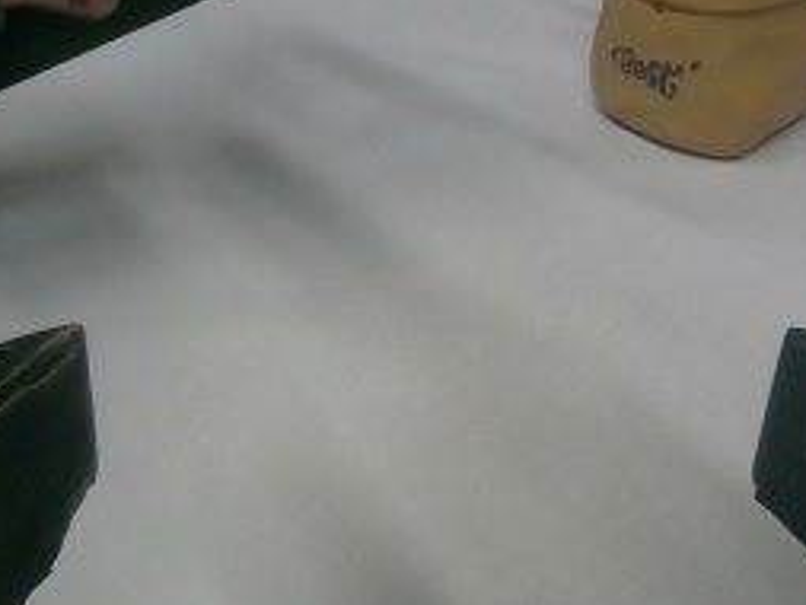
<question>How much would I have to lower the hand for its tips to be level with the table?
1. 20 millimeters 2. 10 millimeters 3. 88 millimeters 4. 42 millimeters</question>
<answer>3.</answer>
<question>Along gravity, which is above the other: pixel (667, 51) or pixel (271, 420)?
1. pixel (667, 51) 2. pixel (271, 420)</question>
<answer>1.</answer>
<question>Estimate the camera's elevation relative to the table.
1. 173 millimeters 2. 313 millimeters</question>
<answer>1.</answer>
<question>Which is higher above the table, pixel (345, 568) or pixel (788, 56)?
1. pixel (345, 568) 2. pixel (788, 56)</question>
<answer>2.</answer>
